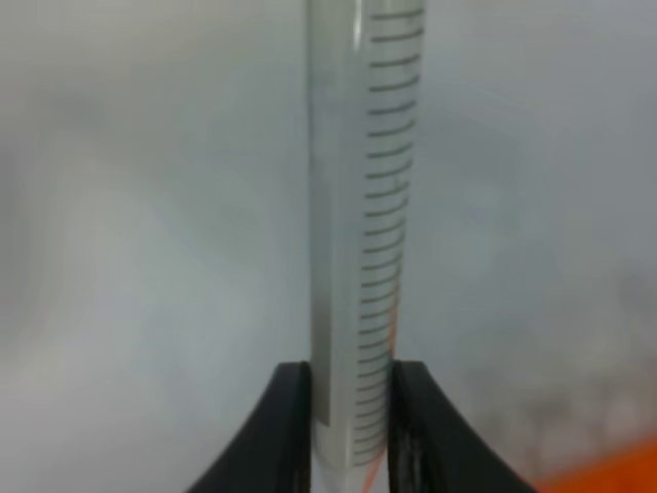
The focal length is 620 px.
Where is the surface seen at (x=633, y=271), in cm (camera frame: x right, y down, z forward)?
(18.4, 1.3, 37.4)

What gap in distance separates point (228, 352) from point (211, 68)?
0.21 meters

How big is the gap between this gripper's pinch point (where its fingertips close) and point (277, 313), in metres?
0.27

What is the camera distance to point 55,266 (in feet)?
1.34

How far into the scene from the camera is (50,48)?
1.536ft

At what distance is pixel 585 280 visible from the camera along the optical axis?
0.38m

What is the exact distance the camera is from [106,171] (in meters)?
0.43

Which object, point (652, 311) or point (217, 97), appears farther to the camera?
point (217, 97)

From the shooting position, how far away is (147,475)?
358mm

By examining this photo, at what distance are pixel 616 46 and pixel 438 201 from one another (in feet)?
0.55

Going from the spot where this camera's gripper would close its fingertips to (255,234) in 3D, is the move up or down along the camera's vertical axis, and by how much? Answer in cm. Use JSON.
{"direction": "up", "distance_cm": 4.1}

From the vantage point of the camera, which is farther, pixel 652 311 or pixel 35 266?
pixel 35 266

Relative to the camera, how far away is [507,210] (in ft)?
1.29

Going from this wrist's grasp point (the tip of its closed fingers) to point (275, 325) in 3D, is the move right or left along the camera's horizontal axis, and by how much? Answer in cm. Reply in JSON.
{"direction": "left", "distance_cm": 3.6}

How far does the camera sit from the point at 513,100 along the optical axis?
0.42 metres

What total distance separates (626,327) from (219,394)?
0.795 feet

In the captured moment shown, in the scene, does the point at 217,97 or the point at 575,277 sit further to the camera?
the point at 217,97

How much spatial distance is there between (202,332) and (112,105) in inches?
7.23

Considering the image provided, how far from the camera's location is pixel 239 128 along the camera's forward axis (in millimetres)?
432

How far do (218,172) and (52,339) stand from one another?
0.15 metres

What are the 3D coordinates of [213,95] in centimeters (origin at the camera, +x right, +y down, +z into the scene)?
(-8.1, -11.1, 44.3)

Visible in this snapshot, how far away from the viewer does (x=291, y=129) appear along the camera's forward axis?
42.8 cm

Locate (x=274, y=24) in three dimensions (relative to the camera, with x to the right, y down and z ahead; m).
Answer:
(-0.038, -0.166, 0.458)

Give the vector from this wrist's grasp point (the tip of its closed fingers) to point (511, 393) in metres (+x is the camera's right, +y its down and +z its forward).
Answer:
(0.101, 0.051, 0.236)

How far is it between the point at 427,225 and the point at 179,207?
0.17 metres
